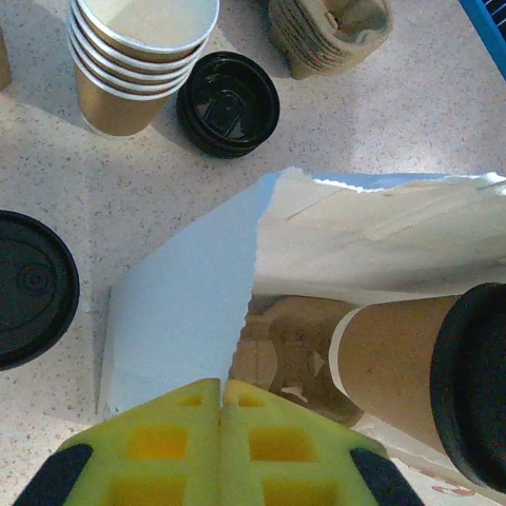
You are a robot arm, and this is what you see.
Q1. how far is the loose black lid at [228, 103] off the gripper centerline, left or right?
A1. Right: 0.2 inches.

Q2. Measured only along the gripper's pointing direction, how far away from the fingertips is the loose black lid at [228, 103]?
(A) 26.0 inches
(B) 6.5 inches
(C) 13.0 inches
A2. C

